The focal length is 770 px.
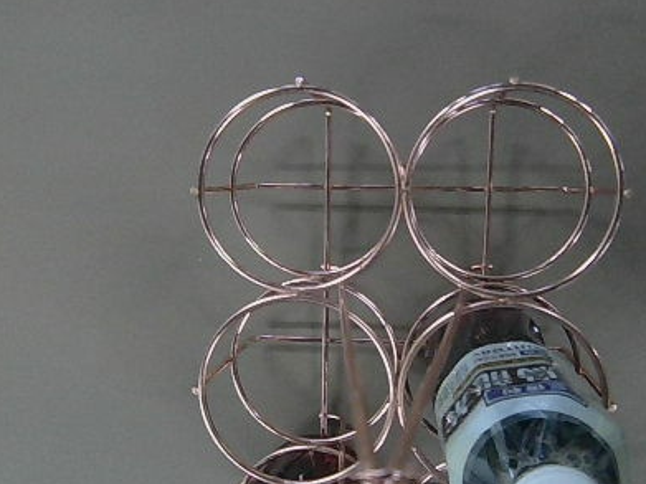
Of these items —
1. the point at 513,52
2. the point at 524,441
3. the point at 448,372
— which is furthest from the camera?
the point at 513,52

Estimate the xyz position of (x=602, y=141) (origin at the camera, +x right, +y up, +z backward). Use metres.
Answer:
(0.151, 0.054, -0.422)

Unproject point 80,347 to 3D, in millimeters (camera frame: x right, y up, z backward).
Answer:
(-146, -64, -458)

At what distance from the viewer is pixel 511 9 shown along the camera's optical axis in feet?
1.402

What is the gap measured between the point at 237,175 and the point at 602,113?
0.670ft

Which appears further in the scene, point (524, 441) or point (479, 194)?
point (479, 194)

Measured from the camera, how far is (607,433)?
0.257 meters

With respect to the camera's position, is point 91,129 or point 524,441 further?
point 91,129

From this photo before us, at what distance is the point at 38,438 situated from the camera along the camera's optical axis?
462 millimetres

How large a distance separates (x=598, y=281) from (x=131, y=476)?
29.4 centimetres

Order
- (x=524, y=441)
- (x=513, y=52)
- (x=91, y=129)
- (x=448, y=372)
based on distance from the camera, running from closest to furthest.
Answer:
1. (x=524, y=441)
2. (x=448, y=372)
3. (x=513, y=52)
4. (x=91, y=129)

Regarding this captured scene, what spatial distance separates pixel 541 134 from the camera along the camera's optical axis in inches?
16.80

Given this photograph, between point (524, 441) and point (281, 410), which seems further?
point (281, 410)

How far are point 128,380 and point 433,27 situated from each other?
0.884 feet

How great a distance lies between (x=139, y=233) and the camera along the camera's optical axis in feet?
1.486

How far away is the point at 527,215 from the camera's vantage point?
428mm

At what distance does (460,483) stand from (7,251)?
31.9 cm

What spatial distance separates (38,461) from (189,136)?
21.9 centimetres

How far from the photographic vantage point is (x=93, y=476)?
0.458 meters

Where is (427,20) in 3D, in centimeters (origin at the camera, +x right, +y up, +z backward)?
(5.7, 12.2, -43.3)

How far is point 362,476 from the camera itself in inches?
9.63

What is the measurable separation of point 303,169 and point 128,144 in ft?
0.344

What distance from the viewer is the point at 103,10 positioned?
454 millimetres
